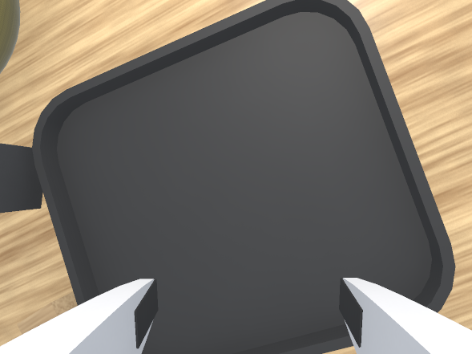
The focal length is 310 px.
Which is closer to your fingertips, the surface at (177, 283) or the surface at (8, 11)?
The surface at (177, 283).
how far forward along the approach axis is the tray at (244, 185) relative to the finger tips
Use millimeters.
106 millimetres.
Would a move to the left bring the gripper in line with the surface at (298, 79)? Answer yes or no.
No.
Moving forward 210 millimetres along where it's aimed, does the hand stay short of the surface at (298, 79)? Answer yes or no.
No.
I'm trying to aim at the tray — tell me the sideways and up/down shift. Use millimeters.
Left 2 millimetres; up 24 millimetres.
